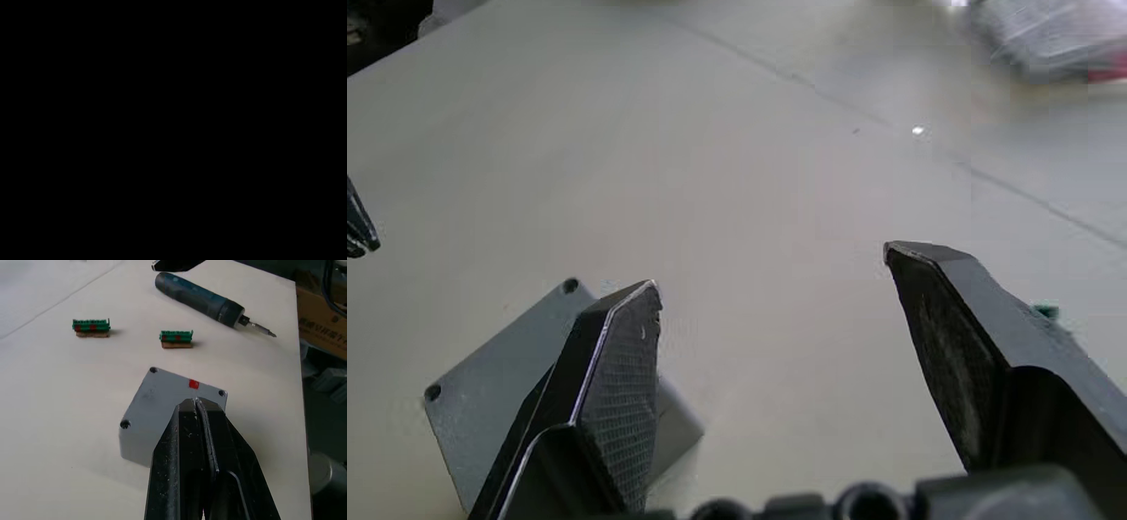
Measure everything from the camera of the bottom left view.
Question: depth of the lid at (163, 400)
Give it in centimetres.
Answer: 18.1

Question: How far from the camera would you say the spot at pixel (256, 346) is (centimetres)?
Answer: 35.2

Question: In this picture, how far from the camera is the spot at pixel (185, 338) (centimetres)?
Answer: 31.0

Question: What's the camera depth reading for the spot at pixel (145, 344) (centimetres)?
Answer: 30.5

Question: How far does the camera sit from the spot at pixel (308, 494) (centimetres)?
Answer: 21.4

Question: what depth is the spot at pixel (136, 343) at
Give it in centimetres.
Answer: 30.4

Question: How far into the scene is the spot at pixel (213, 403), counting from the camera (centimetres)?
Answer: 8.3

